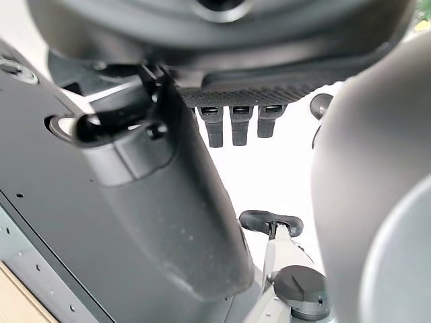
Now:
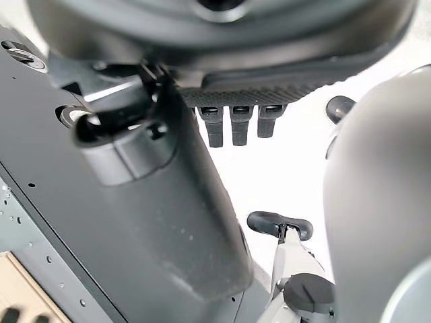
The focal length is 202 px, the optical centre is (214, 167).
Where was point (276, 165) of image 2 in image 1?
[241, 158]
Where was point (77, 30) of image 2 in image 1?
on the gripper
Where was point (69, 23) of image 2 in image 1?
on the gripper
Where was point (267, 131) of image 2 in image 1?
on the gripper
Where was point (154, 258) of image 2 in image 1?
on the gripper
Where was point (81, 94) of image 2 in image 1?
on the gripper
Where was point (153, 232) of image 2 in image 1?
on the gripper
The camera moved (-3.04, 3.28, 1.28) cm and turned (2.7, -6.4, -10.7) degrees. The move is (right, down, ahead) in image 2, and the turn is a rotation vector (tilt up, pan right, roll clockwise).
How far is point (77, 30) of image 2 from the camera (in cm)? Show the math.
Match in image 1: it moves with the camera, so can't triangulate
Estimated depth ≈ 4.4 cm
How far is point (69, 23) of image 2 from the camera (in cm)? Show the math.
Match in image 1: it moves with the camera, so can't triangulate
Estimated depth ≈ 4.3 cm
